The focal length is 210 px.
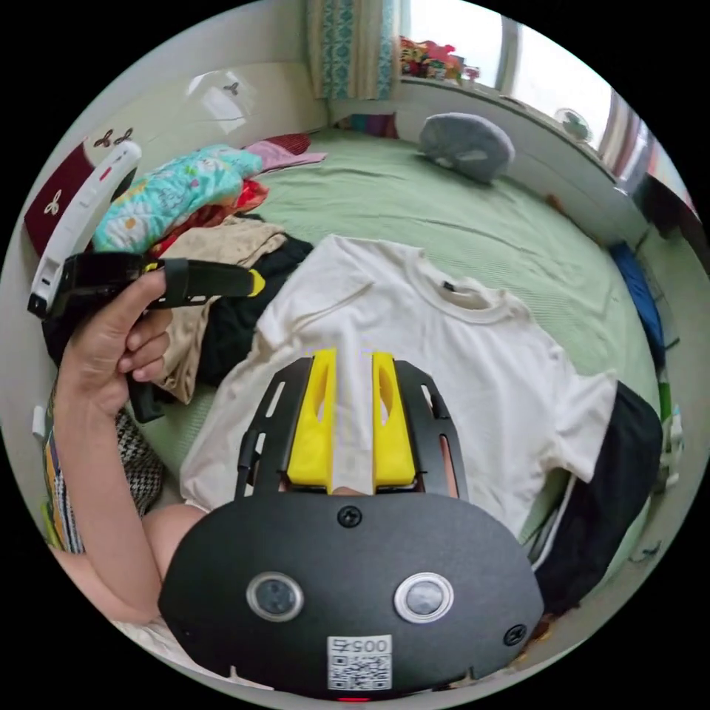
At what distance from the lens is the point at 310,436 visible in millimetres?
71

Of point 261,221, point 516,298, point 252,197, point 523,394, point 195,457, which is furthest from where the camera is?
point 252,197

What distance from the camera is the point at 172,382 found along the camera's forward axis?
0.260 m

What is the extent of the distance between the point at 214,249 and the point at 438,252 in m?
0.495

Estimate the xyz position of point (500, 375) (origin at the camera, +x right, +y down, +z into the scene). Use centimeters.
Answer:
(25.3, 2.9, 31.3)

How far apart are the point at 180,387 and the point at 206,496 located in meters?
0.182

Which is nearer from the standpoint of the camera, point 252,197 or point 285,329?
point 285,329

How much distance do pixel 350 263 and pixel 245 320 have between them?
230mm

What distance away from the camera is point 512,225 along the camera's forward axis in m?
0.544

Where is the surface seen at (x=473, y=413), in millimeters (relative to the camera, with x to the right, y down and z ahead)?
(186, 86, 293)

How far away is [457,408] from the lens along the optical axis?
0.297m

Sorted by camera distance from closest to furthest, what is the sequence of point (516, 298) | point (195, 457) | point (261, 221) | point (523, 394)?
point (195, 457) → point (523, 394) → point (516, 298) → point (261, 221)

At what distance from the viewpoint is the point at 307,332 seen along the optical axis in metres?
0.333

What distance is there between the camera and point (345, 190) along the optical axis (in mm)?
564

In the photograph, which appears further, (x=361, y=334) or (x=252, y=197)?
(x=252, y=197)

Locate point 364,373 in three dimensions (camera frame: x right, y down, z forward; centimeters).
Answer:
(1.2, 2.2, 31.4)

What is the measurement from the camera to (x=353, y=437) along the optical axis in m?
0.275

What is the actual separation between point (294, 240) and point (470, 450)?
1.748 ft

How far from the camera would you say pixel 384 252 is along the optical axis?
15.83 inches

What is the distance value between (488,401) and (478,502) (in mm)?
164

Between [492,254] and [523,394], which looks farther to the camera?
[492,254]

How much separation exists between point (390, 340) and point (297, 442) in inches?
11.20

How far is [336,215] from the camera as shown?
488 mm
